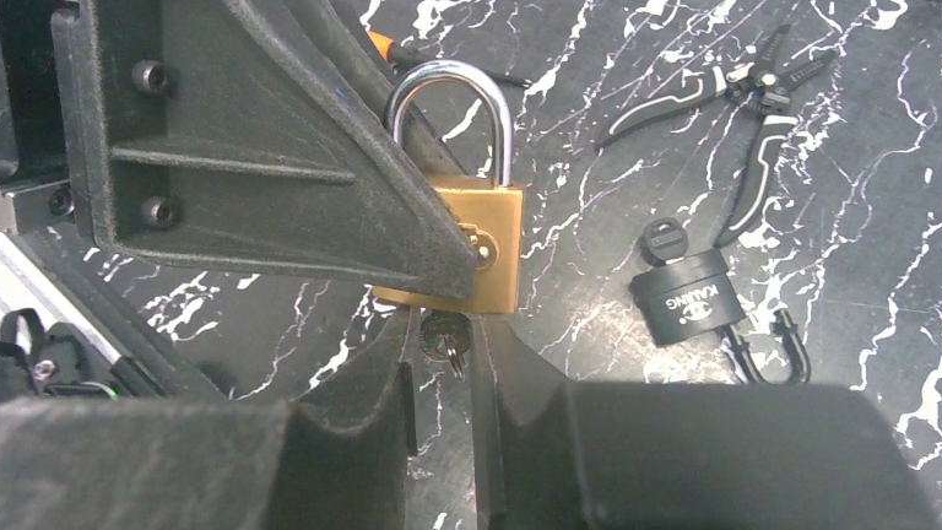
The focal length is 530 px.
Operator: L/R offset to the brass padlock located at (486, 199) from the tips? In cm, please. Format: JSON Use signs: + is right.
Robot: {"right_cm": 0.9}
Operator: L/R offset to the black padlock located at (683, 293) from the tips? In cm, please. Format: JSON Count right as positive.
Robot: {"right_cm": 14.6}
Operator: Current distance from fingertips to the steel shackle? In cm, please. Format: JSON
Robot: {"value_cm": 6.5}
Operator: Along the approach vector, what's the offset from the TCP to the black padlock located at (683, 293)? In cm, please. Format: JSON
Robot: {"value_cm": 10.5}
